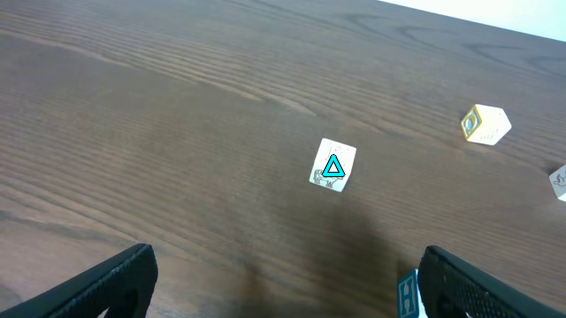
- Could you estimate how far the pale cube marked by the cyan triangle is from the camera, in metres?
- It's roughly 0.232 m from the lens.
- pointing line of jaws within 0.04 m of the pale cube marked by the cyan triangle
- no
